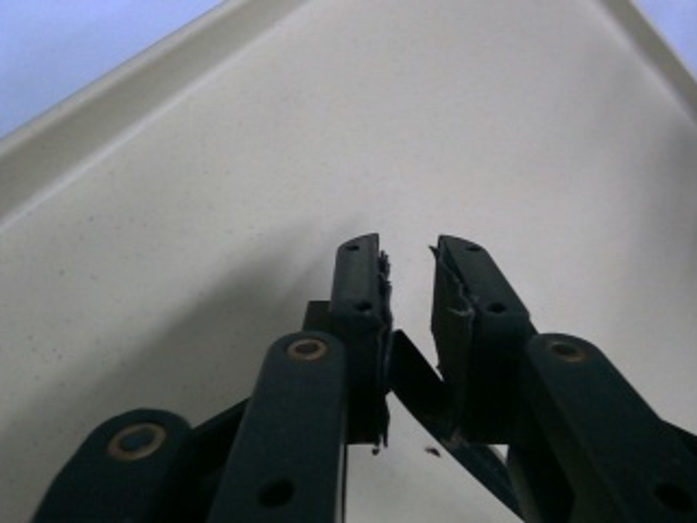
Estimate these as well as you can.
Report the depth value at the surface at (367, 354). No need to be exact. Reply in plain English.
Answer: It's about 0.07 m away.
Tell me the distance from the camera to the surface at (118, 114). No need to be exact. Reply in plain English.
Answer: That's 0.11 m.
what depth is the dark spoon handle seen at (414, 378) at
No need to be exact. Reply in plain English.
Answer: The depth is 0.08 m.
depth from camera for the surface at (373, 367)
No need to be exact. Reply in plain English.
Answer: About 0.07 m from the camera.
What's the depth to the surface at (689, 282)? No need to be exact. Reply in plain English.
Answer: Estimated at 0.21 m.
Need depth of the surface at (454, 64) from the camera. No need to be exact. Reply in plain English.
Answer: Roughly 0.18 m from the viewpoint.
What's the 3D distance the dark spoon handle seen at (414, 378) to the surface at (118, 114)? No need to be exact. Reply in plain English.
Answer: I'd say 0.09 m.
